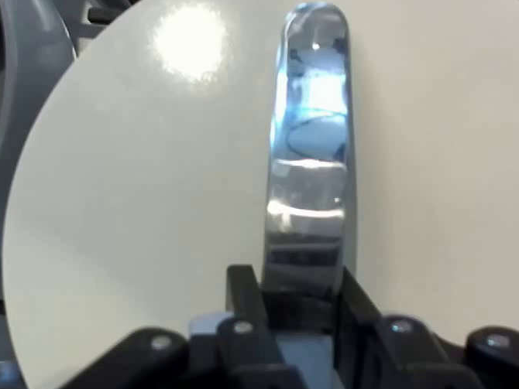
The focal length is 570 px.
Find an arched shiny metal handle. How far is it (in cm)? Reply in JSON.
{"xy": [311, 176], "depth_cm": 14.8}
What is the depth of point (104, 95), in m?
0.179
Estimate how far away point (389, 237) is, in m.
0.172
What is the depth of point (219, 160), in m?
0.176
